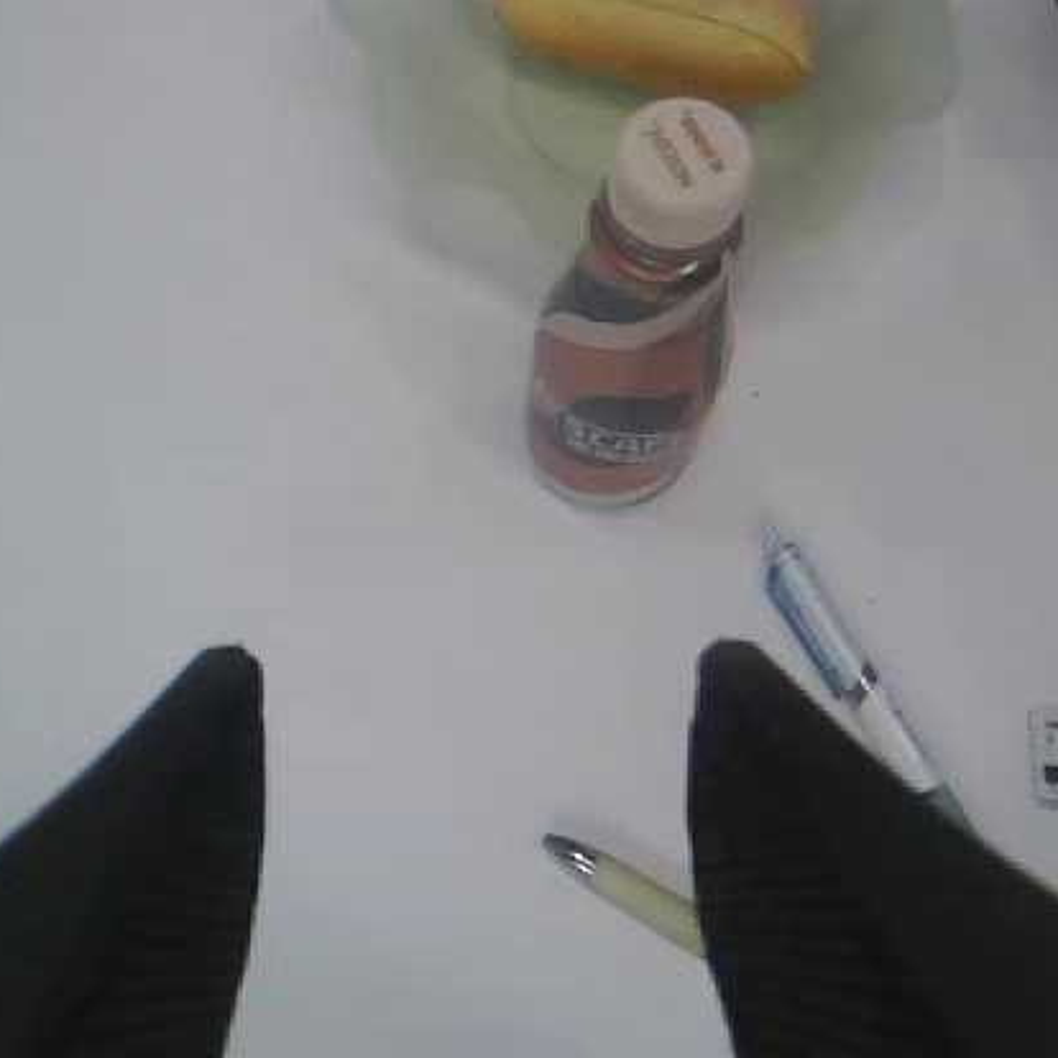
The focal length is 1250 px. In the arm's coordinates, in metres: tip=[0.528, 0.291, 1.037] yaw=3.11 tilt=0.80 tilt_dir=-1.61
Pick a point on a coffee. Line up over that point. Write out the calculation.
Coffee: at (637, 320)
Where the gripper would land: (452, 905)
Offset right in the picture ≈ 0.044 m
Offset up in the picture ≈ 0.128 m
Picture right, in the arm's axes = (cos(yaw), sin(yaw)) = (cos(3.11), sin(3.11)) = (-1.000, 0.032)
Picture up, in the arm's axes = (-sin(yaw), cos(yaw)) = (-0.032, -1.000)
Move = offset right × picture right + offset up × picture up = 0.044 × (-1.000, 0.032) + 0.128 × (-0.032, -1.000) = (-0.048, -0.127) m
New position = tip + move = (0.528, 0.291) + (-0.048, -0.127) = (0.480, 0.164) m
Distance to move = √((-0.048)² + (-0.127)²) = 0.136 m
Lined up before moving (within 0.02 m)? 0.136 ≥ 0.02, so no
